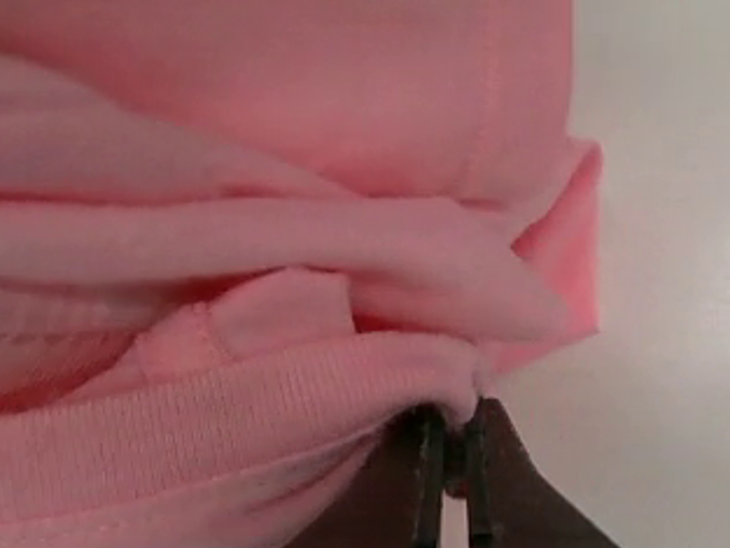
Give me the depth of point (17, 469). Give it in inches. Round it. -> 5
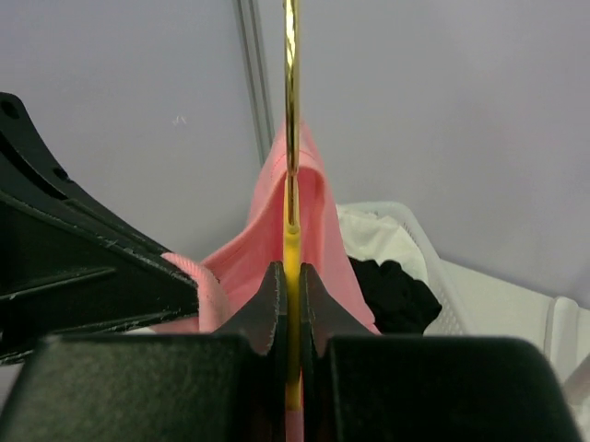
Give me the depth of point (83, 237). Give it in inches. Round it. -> 5
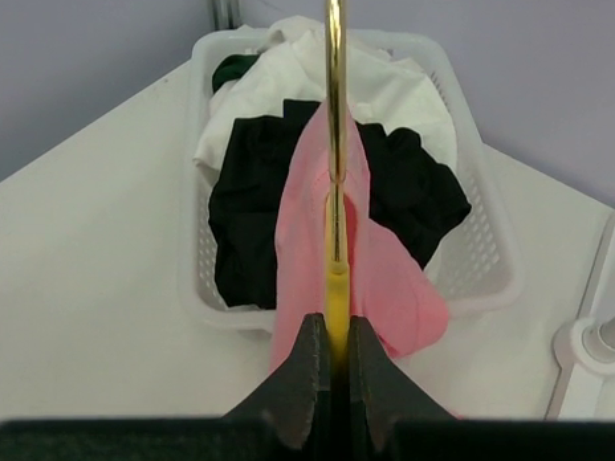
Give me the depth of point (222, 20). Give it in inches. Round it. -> 30
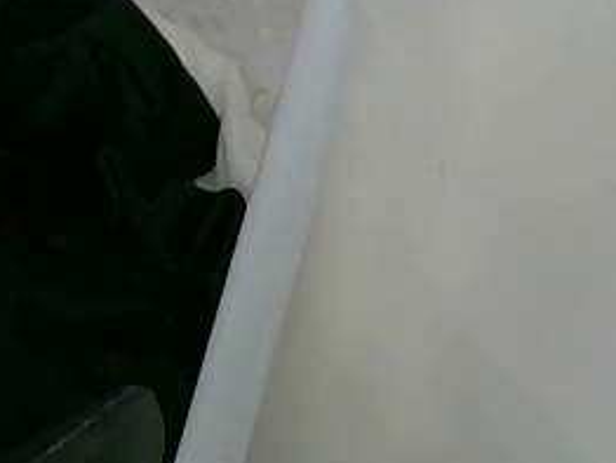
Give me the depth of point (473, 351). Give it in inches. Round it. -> 12
